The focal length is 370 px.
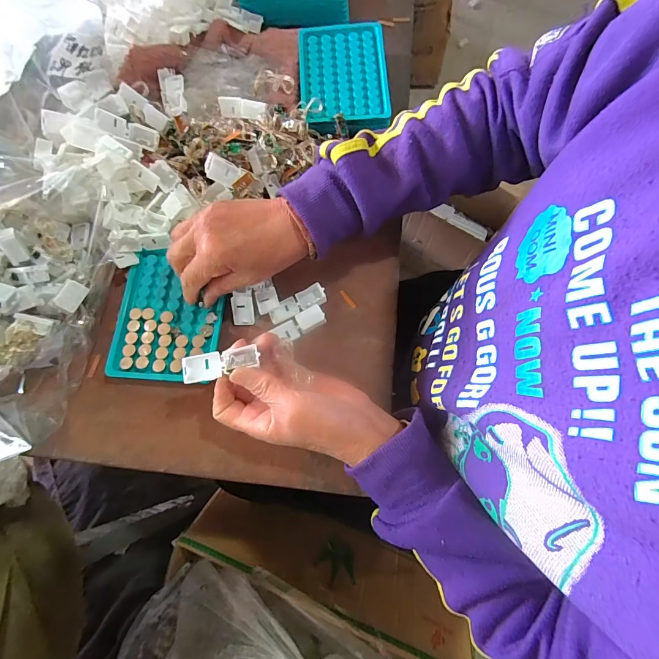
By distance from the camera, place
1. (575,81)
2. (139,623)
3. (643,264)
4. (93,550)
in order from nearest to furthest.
(643,264)
(575,81)
(93,550)
(139,623)

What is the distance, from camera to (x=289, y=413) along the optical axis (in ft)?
0.846

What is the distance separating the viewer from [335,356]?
334 millimetres

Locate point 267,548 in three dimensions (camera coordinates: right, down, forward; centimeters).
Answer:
(-8.9, 31.3, 52.5)

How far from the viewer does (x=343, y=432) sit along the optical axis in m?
0.262

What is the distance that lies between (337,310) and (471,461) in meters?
0.170

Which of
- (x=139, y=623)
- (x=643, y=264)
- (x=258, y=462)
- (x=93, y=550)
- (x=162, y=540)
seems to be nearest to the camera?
(x=643, y=264)

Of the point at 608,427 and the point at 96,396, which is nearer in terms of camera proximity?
the point at 608,427

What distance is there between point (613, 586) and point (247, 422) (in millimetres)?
227

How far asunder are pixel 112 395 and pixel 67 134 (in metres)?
0.238

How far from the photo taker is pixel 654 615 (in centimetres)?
15.2

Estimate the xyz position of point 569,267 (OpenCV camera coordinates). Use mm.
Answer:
(134, -35, 205)

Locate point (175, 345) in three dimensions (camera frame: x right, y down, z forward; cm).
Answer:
(-13.9, 1.4, 33.2)

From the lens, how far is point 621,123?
19.0 cm

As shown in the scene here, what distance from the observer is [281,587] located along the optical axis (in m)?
0.483

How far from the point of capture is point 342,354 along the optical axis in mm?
335

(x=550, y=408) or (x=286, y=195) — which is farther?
(x=286, y=195)

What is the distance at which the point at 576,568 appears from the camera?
180mm

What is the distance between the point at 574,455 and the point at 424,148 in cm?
23.3

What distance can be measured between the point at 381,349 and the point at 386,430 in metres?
0.083

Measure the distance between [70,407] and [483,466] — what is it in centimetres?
34.9

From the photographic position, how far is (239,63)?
0.432 meters

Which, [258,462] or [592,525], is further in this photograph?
[258,462]
